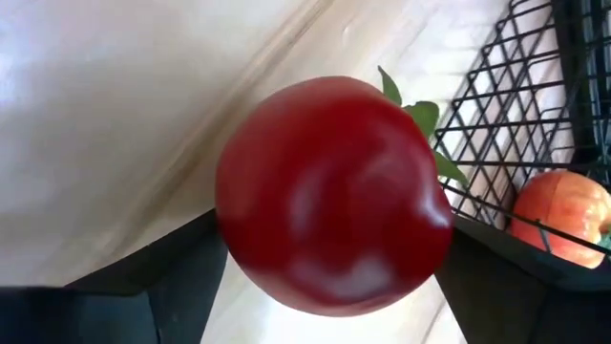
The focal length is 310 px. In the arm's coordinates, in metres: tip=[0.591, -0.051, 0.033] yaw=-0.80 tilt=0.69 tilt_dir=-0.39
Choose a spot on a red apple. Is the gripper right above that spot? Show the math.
Red apple: at (335, 195)
Spot straight below the gripper: (286, 207)
Offset right in the image ≈ -0.028 m, ignoring height (the point only appears right of the landing spot because of the viewpoint)
Offset up in the image ≈ 0.017 m
Image right, in the arm's axes = (cos(yaw), sin(yaw)) = (cos(-0.80), sin(-0.80)) = (0.697, -0.717)
Image up, in the arm's axes = (-sin(yaw), cos(yaw)) = (0.717, 0.697)
Move = offset right × image right + offset up × image up = -0.028 × (0.697, -0.717) + 0.017 × (0.717, 0.697) = (-0.007, 0.032) m
Target = tip + move = (0.591, -0.051) + (-0.007, 0.032) = (0.584, -0.019) m
Distance to move = √((-0.007)² + 0.032²) = 0.033 m
Lined up (within 0.02 m)? 0.033 ≥ 0.02, so no
